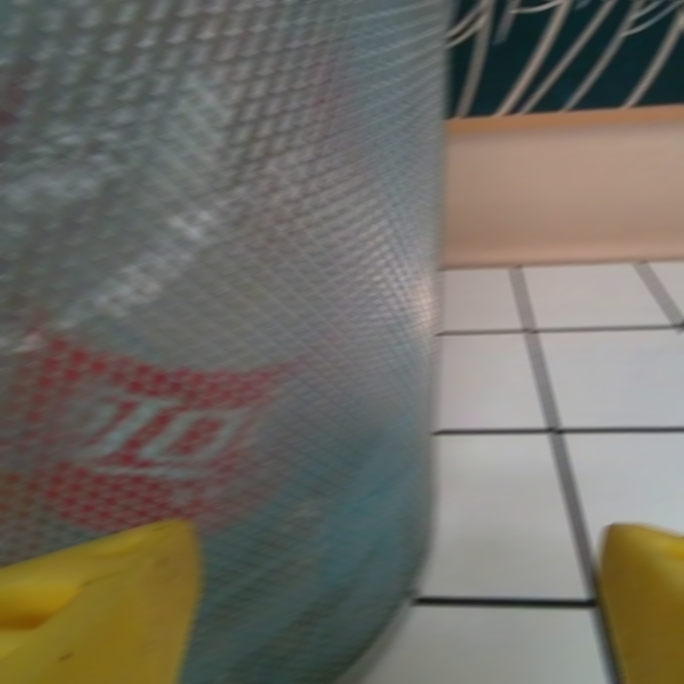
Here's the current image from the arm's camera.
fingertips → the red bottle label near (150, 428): 0.053 metres
